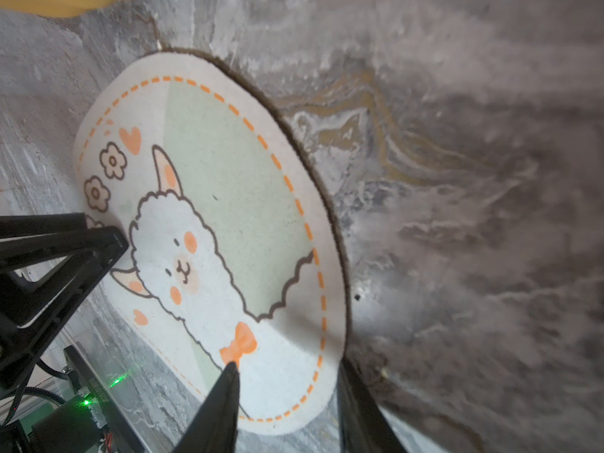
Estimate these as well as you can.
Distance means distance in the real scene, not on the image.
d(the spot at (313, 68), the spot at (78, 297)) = 6.6 inches
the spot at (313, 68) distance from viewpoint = 2.9 inches
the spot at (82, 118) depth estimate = 6.3 inches
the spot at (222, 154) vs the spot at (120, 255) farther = the spot at (120, 255)
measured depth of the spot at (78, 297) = 5.7 inches
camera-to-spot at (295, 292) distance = 3.9 inches
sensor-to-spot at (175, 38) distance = 3.9 inches
